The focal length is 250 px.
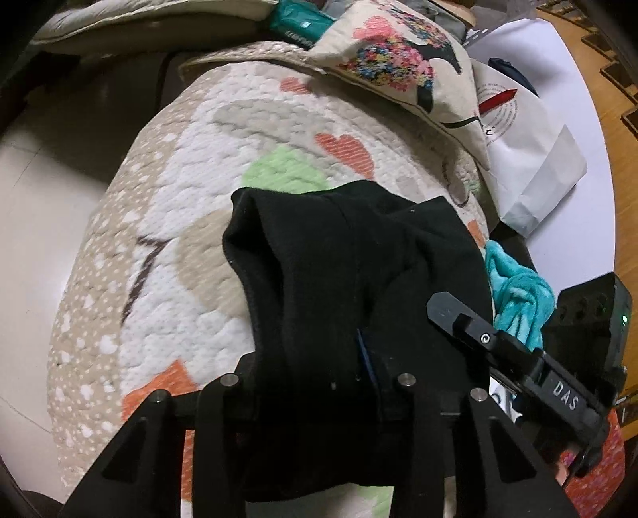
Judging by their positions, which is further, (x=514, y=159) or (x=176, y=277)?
(x=514, y=159)

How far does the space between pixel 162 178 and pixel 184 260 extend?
0.076 meters

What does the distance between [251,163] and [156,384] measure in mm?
186

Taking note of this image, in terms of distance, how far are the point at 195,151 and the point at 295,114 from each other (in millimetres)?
138

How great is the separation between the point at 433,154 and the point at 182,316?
0.490 m

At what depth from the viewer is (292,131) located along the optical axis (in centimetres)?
23.8

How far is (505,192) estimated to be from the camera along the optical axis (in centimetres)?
44.7

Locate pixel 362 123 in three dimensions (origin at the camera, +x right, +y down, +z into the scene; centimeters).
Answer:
(6.6, -21.5, 31.6)

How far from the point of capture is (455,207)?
42.9 centimetres

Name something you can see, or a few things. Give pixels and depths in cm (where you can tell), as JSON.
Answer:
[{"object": "teal cloth", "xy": [518, 295], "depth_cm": 35.0}, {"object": "black pants", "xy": [339, 271]}, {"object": "floral pillow", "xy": [398, 59]}, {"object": "white paper bag", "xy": [530, 159]}]

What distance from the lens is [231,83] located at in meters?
0.224

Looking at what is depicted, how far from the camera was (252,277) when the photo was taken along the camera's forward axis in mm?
142

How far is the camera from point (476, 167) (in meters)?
0.515

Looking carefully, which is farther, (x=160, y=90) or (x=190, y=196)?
(x=160, y=90)

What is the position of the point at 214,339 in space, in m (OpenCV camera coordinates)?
(-0.063, 0.044, 0.136)

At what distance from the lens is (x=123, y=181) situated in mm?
155

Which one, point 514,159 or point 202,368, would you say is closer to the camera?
point 202,368

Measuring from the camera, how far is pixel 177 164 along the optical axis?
0.164 metres
